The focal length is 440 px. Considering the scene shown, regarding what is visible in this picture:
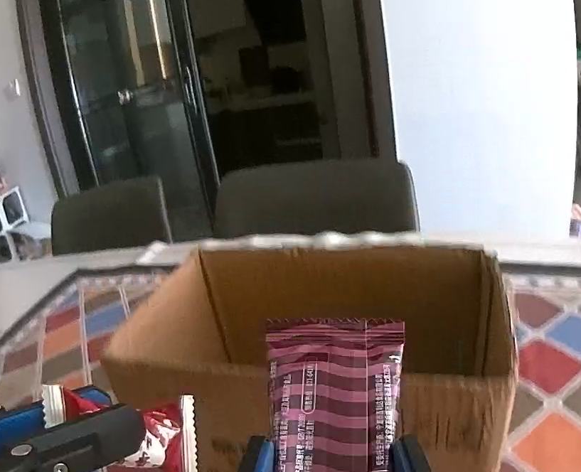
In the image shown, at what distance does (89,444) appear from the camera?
11.4 cm

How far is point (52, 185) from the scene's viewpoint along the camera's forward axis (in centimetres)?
191.9

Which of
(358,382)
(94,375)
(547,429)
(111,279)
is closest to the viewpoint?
(358,382)

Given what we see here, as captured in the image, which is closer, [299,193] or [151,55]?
[299,193]

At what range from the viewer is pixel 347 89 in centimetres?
152.8

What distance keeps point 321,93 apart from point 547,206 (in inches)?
36.40

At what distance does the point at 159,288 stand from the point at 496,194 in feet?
4.263

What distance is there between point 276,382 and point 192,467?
2.55 inches

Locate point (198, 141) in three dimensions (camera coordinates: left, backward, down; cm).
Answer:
(36.2, -169.4, -38.4)

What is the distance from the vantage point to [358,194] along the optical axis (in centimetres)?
75.1

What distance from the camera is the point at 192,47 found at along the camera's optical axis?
155.2 cm

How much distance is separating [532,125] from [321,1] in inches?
33.49

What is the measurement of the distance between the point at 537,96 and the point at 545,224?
17.49 inches

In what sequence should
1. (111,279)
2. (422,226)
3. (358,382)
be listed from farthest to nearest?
(422,226) > (111,279) > (358,382)

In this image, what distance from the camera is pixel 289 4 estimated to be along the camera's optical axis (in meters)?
1.741

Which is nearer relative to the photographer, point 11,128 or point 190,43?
point 190,43

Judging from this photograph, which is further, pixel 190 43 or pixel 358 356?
pixel 190 43

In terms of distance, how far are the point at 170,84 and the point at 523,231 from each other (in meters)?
1.443

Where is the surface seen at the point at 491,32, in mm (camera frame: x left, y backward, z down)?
(-580, -1143, -656)

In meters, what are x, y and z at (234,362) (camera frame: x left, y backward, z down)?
(0.054, -0.395, 0.117)

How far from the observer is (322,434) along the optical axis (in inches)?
4.31

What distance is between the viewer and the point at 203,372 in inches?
8.20

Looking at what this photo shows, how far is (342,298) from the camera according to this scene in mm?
333
